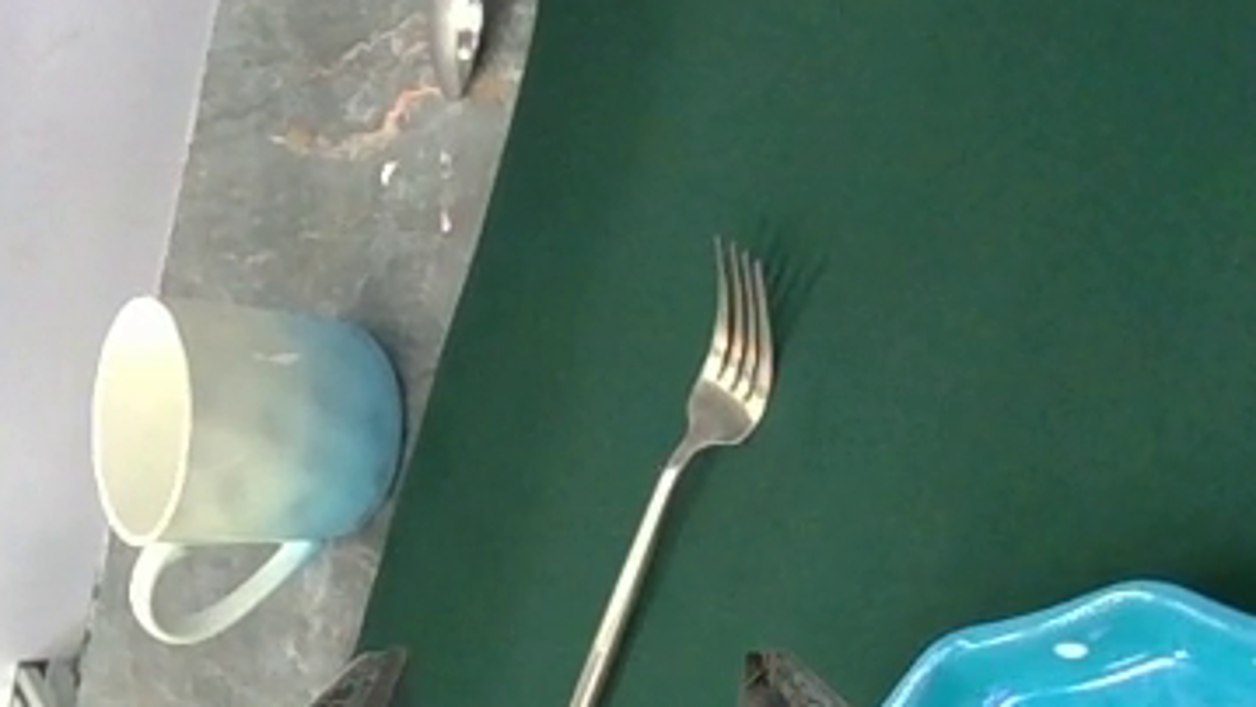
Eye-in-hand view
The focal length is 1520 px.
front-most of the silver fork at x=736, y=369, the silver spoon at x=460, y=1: The silver fork.
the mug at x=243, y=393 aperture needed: 11.0 cm.
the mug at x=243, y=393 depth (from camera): 52.1 cm.
